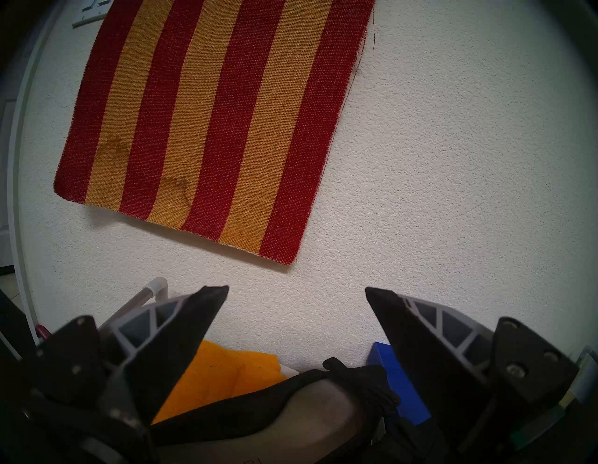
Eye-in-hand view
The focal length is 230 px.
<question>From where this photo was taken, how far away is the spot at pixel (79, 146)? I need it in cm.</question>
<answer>24.9</answer>
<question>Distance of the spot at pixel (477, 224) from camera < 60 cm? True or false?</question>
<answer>True.</answer>
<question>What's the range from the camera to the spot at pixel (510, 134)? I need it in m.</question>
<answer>0.236</answer>
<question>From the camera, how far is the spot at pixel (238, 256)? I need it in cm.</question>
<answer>30.1</answer>
